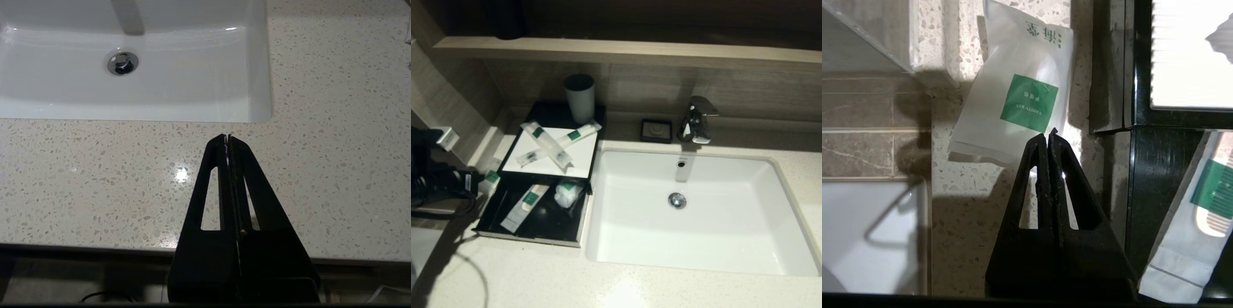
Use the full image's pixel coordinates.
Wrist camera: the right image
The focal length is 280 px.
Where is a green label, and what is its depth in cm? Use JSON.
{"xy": [1028, 102], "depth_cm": 16.5}
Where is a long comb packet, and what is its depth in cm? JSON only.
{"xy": [1203, 214], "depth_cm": 16.8}
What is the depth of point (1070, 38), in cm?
17.5
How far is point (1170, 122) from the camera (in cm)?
11.7
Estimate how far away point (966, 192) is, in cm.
17.8
